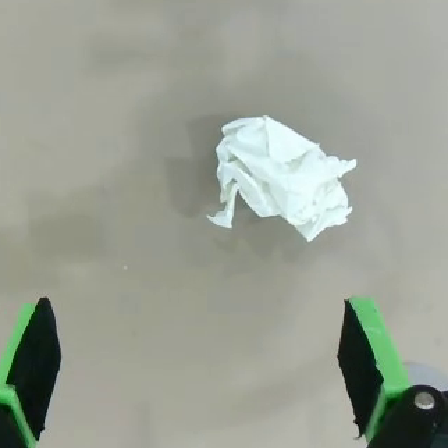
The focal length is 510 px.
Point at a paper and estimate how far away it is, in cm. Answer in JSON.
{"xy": [280, 171], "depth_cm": 20.4}
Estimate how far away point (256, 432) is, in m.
0.259
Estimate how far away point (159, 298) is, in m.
0.241
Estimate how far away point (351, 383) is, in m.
0.115
